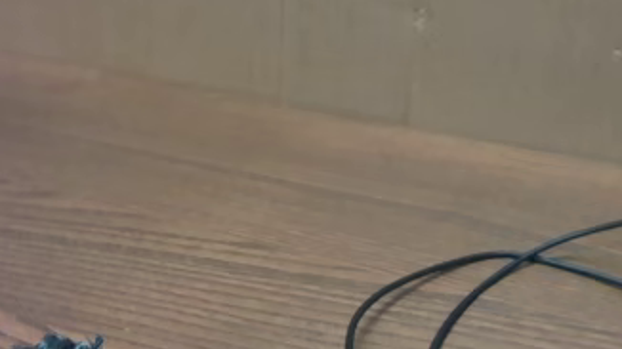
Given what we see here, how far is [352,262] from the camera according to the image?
0.44 meters

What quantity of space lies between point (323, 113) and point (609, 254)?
341 millimetres

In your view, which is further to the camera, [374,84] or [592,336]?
[374,84]

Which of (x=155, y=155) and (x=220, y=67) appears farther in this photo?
(x=220, y=67)

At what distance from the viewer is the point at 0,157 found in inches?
22.66

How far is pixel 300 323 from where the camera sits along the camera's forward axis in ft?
1.26

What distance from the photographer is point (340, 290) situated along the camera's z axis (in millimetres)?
411

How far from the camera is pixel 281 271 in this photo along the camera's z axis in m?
0.43

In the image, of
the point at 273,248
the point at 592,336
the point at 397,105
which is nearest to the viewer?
the point at 592,336

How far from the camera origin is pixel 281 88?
70.2 centimetres

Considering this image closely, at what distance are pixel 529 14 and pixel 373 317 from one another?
337 millimetres

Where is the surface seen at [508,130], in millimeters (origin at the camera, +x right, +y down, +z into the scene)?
(202, -45, 611)

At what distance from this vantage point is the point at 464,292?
406mm

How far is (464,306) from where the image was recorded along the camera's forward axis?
1.283ft

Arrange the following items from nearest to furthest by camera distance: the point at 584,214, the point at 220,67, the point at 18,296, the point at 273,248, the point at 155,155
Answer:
the point at 18,296, the point at 273,248, the point at 584,214, the point at 155,155, the point at 220,67

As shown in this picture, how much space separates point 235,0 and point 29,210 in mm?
308

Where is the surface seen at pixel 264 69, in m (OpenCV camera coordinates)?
(-0.050, -0.117, 0.701)

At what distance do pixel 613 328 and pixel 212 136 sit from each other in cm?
40.2

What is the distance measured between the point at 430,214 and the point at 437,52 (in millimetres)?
195

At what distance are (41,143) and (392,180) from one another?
31.9 cm

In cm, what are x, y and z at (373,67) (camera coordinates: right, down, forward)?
(6.6, -11.2, 64.5)

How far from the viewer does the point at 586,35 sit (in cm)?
54.2

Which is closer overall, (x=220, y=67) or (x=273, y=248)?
(x=273, y=248)
